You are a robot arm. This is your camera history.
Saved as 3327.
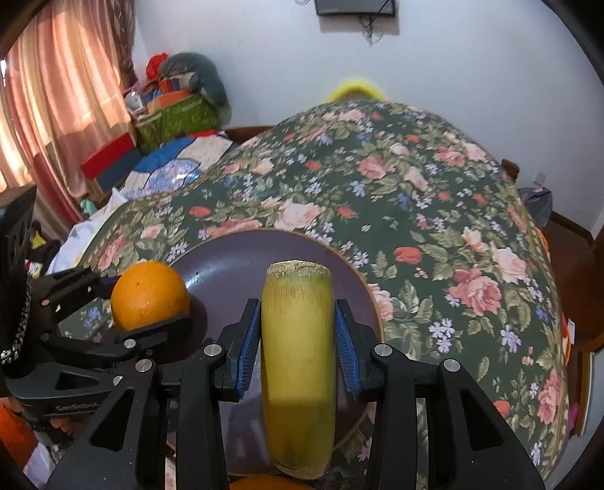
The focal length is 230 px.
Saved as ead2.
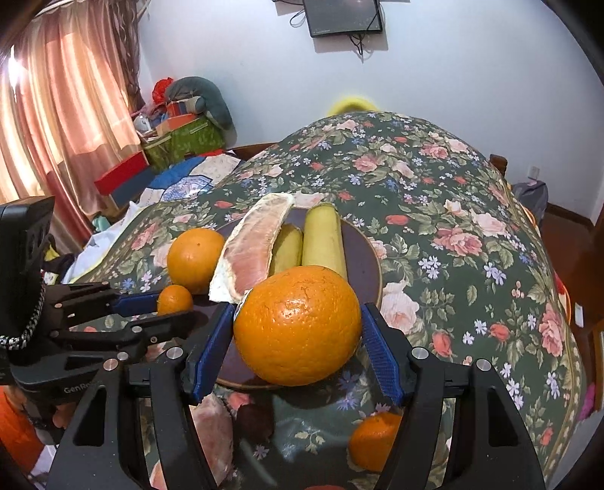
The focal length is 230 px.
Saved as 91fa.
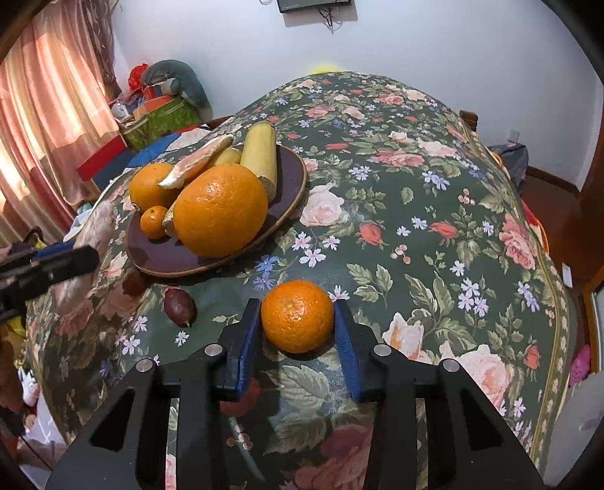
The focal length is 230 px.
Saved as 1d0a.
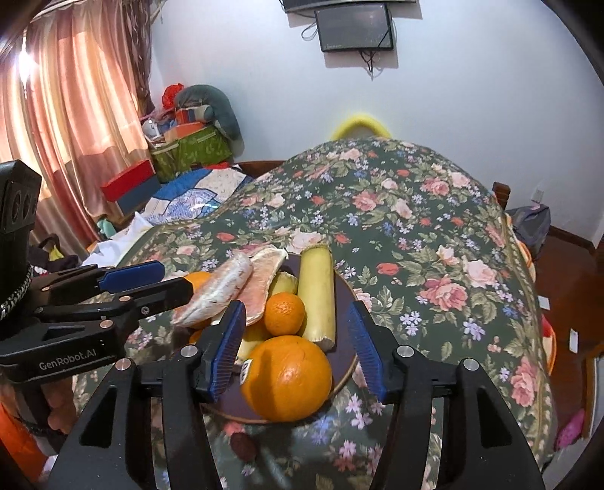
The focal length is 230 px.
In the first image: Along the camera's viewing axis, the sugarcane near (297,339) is 9.4 cm out.
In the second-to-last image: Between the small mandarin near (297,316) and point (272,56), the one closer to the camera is the small mandarin near (297,316).
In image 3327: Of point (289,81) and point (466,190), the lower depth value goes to point (466,190).
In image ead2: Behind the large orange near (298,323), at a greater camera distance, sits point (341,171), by 26.3 cm.
